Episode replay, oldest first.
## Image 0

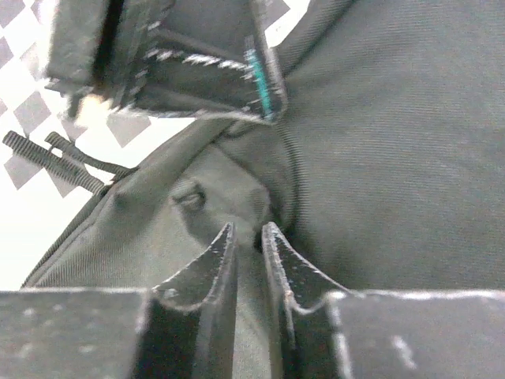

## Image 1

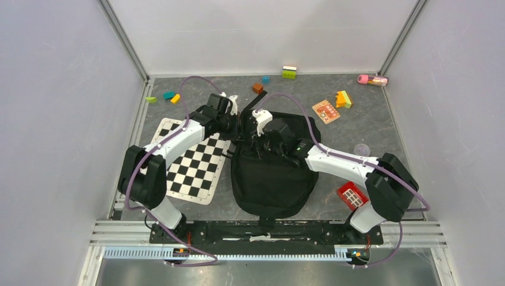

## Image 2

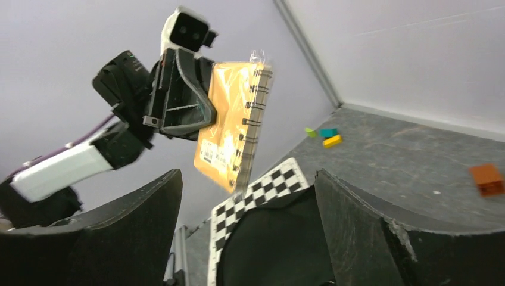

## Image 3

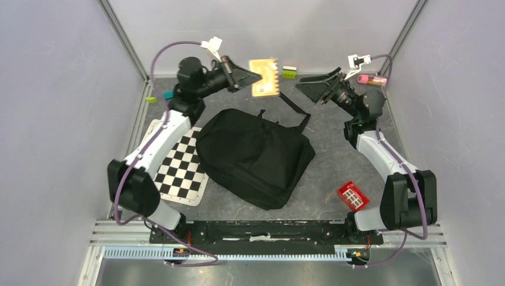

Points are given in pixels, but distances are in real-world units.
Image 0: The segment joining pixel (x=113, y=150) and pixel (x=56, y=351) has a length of 0.293 meters.
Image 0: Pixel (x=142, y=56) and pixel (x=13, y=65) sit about 0.316 meters from each other.
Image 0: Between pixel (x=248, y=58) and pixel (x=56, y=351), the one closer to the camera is pixel (x=56, y=351).
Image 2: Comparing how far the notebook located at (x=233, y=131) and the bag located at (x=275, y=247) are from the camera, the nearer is the notebook.
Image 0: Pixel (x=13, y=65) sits 0.334 meters from the camera.
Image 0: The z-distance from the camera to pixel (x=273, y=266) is 0.095 meters.
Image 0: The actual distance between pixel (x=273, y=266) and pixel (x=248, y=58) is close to 0.085 meters.
